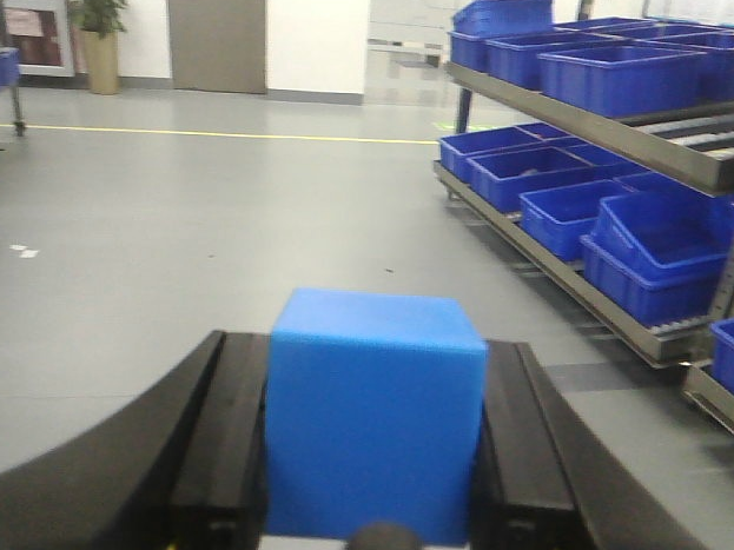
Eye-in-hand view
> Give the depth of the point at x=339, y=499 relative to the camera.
approximately 102 millimeters
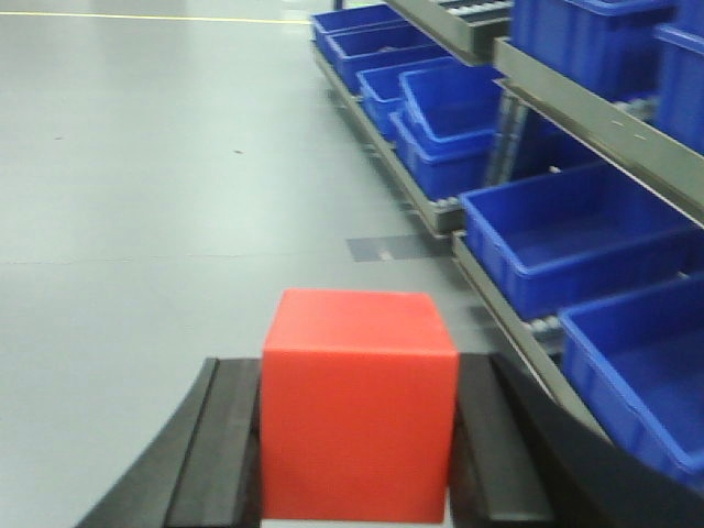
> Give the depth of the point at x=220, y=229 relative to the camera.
approximately 1867 millimeters
